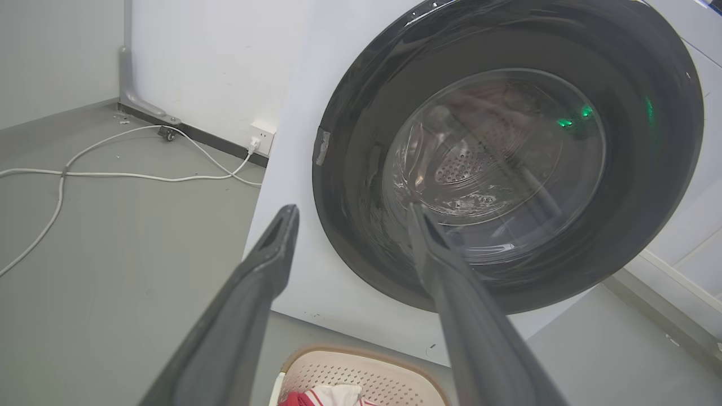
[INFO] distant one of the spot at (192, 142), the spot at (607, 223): the spot at (192, 142)
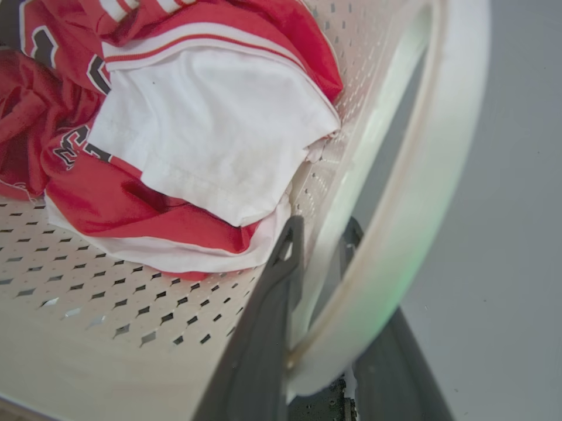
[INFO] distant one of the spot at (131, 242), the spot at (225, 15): the spot at (131, 242)
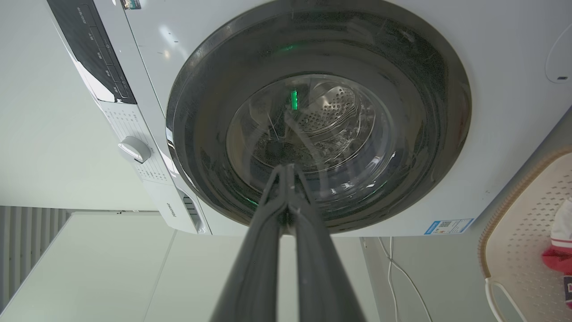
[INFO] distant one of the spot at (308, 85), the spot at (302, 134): the spot at (302, 134)
